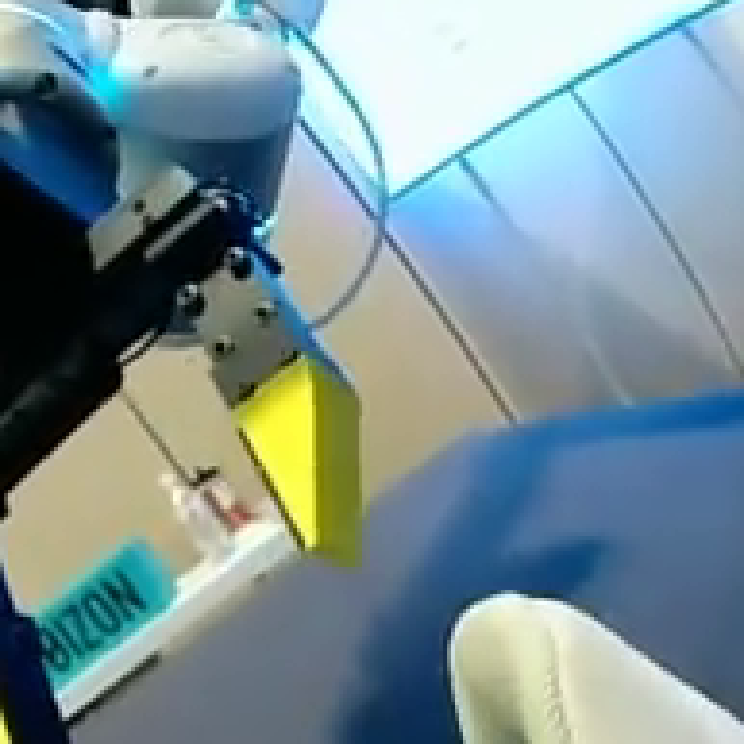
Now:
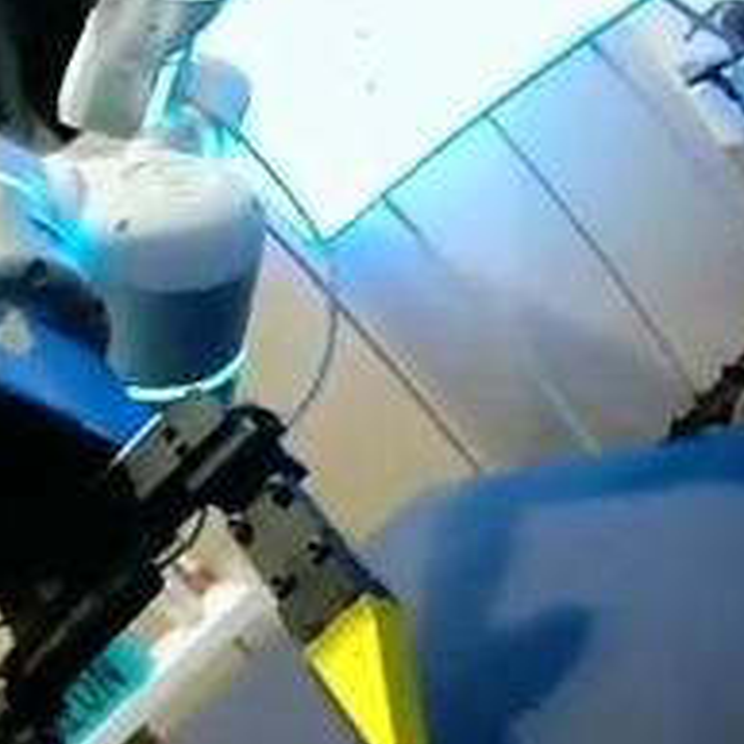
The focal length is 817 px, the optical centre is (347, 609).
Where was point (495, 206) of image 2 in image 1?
[572, 181]
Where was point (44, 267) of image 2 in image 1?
[55, 82]
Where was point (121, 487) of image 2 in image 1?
[83, 262]
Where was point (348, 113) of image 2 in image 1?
[433, 69]
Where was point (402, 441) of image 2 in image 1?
[446, 392]
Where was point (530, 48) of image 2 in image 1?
[622, 25]
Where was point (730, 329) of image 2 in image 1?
out of view
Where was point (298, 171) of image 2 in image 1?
[377, 121]
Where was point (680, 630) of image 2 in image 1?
[703, 559]
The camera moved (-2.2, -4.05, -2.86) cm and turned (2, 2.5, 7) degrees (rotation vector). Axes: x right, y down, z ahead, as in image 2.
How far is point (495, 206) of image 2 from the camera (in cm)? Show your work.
Match in image 1: (572, 181)
Lens distortion: too large to triangulate
Depth ≈ 220.5 cm
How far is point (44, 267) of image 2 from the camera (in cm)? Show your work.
Match in image 1: (55, 82)
Lens distortion: too large to triangulate
Depth ≈ 25.0 cm
